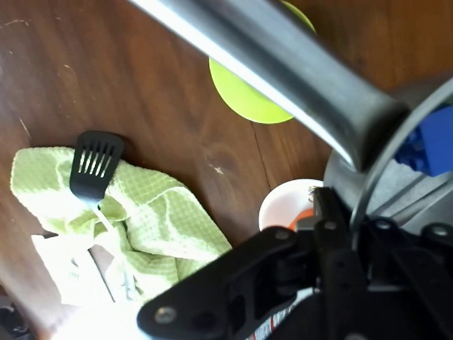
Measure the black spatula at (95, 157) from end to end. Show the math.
Real size ≈ 10.7 cm
Endpoints: (81, 200), (104, 132)
Size in the image = √((104 - 81)² + (200 - 132)²) = 72 px
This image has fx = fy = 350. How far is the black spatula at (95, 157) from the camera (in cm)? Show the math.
Depth = focal length · real size / size in the image = 350 · 10.7 / 72 = 52.0 cm
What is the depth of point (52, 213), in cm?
57.2
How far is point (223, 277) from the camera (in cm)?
9.8
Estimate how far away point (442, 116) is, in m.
0.14
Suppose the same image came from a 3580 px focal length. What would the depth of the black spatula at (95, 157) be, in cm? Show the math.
Depth = focal length · real size / size in the image = 3580 · 10.7 / 72 = 532.0 cm
